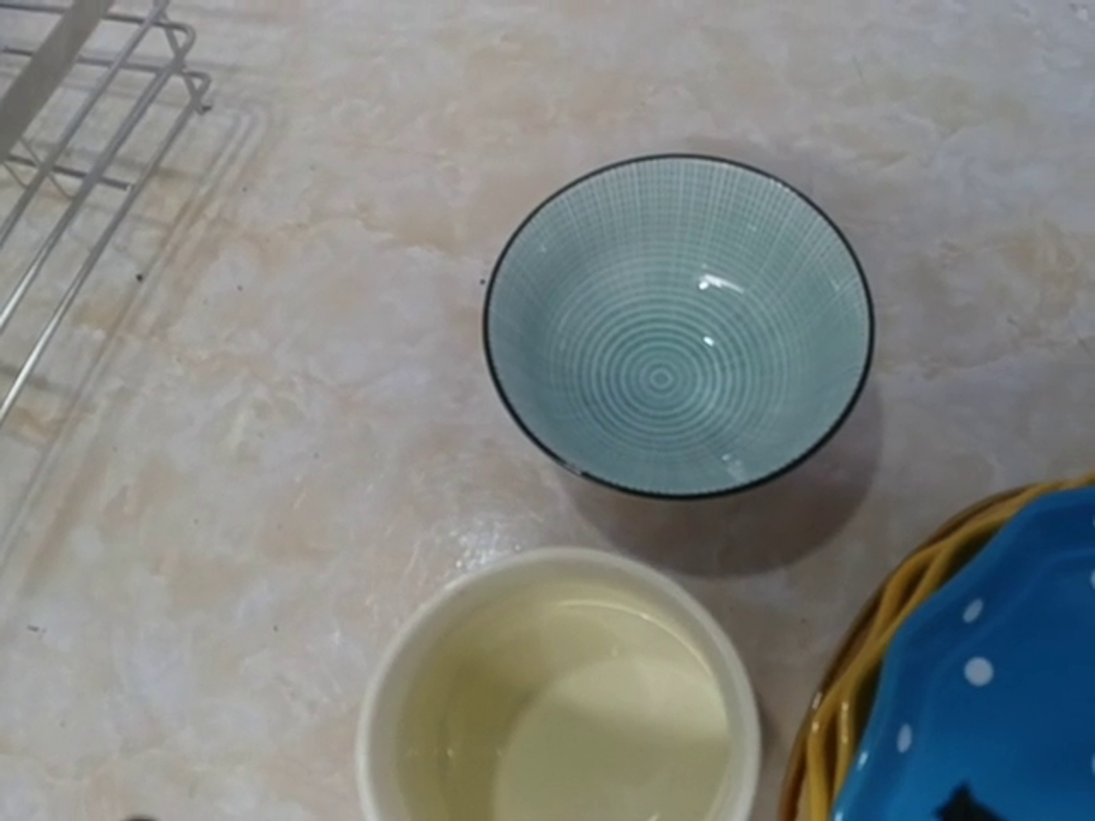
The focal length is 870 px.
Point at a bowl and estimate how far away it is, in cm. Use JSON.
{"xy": [678, 325], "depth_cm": 29.2}
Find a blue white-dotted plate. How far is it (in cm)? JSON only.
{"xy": [979, 734], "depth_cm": 19.8}
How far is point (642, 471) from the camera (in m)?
0.262
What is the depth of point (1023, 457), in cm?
27.5
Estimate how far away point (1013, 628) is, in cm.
20.6
